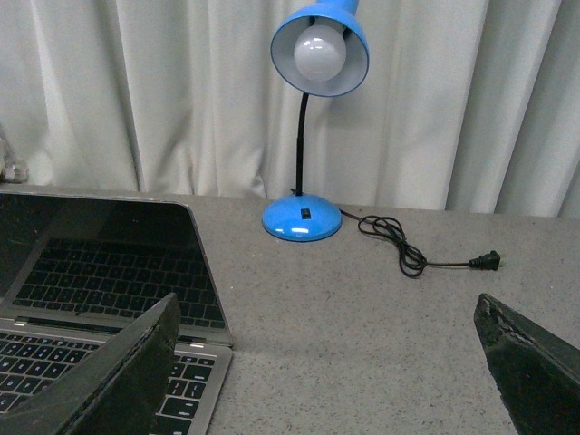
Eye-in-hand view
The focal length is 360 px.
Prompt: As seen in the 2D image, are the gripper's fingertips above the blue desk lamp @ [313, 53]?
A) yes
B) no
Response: B

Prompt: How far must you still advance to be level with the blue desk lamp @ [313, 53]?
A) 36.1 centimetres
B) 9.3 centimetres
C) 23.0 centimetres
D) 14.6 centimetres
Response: A

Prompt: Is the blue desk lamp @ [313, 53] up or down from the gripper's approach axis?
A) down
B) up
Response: B

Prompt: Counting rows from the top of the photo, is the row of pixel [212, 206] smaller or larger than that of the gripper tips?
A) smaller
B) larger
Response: A

